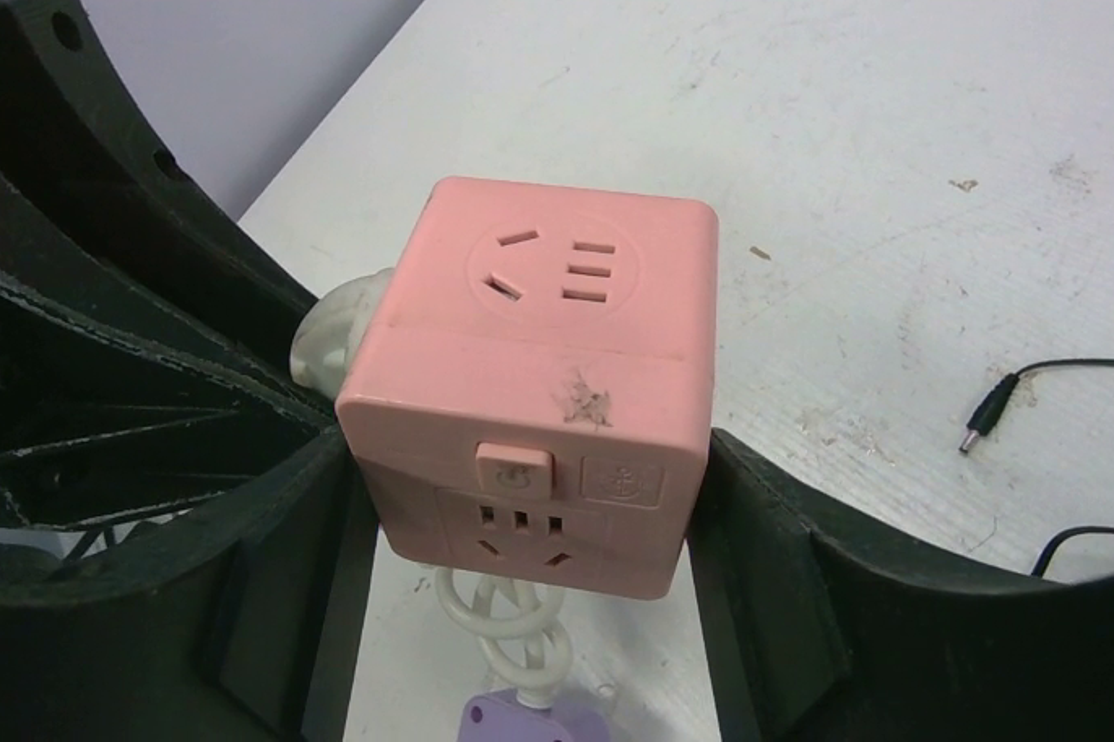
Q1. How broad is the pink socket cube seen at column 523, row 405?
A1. approximately 0.056 meters

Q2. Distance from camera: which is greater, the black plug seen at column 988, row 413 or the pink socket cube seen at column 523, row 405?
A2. the black plug

